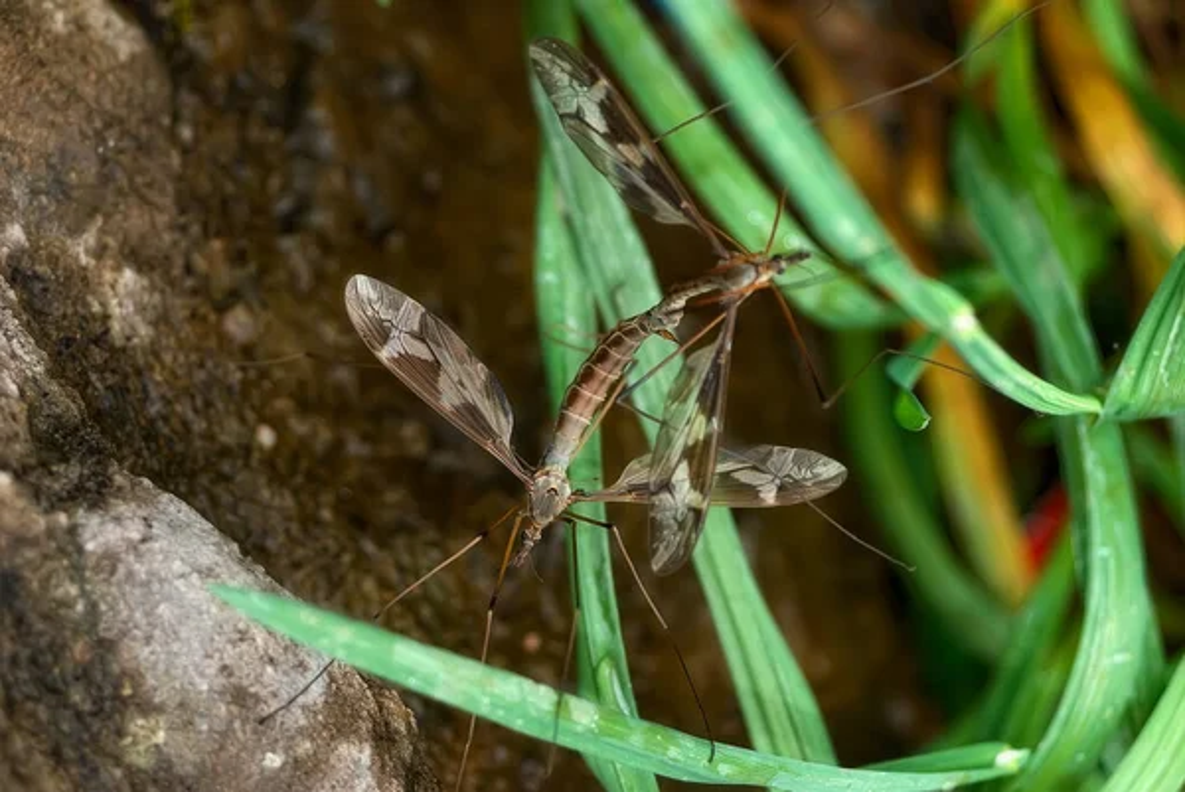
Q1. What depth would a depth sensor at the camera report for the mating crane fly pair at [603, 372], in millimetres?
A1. It's 156 mm away.

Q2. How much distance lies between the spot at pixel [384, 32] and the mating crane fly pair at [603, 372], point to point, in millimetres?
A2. Around 42 mm.

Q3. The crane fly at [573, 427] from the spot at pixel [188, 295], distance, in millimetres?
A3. roughly 32 mm

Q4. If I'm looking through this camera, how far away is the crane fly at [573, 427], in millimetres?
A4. About 156 mm.

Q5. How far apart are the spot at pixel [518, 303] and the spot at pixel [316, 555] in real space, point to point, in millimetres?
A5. Estimated: 38 mm.

